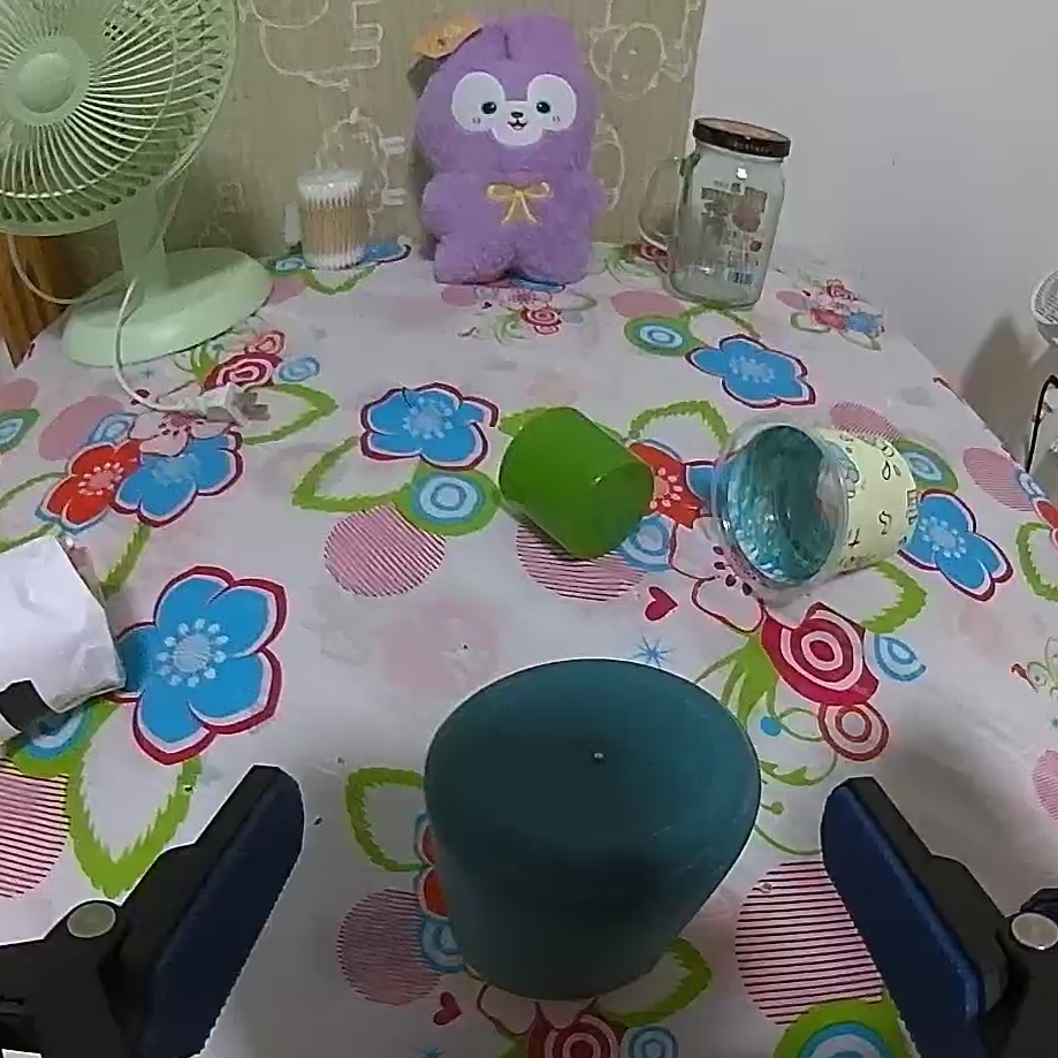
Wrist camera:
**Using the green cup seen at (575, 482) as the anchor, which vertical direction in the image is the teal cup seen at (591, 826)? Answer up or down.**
down

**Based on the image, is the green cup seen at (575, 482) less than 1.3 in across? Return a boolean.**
false

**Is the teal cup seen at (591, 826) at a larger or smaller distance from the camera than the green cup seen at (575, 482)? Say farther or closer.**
closer

